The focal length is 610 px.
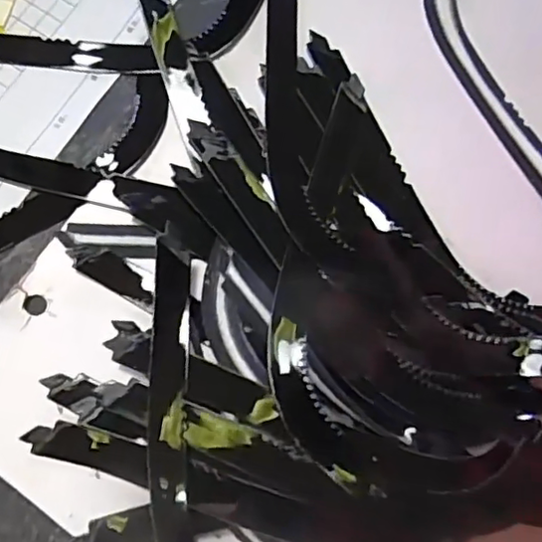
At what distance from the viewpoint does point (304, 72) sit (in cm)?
33.4

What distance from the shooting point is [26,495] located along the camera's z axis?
0.966 feet

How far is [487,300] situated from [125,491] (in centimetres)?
20.3

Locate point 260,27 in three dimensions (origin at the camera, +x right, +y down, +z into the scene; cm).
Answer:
(-0.6, -13.9, 33.4)

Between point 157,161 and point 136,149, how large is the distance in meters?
0.014

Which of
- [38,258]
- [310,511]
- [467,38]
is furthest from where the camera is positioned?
[467,38]

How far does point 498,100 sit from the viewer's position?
34.4cm

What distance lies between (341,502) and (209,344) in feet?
0.304

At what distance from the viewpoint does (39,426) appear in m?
0.296

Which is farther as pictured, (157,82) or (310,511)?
(157,82)

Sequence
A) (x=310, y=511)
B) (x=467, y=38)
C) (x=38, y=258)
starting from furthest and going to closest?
1. (x=467, y=38)
2. (x=38, y=258)
3. (x=310, y=511)

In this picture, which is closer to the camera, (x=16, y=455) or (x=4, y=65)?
(x=16, y=455)

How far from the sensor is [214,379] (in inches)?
11.50

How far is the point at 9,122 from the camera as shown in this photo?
319 mm

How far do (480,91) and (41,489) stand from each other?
12.25 inches

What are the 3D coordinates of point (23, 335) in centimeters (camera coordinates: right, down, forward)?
(-12.6, 3.3, 30.1)

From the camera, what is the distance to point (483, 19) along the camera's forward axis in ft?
1.147

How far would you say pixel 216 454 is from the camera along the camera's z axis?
11.31 inches

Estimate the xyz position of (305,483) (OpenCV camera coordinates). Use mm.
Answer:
(14, 92, 280)

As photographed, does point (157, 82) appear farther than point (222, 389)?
Yes

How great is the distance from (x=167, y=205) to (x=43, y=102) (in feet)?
0.313

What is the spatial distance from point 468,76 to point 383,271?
4.95 inches

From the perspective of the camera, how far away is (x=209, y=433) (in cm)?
28.9
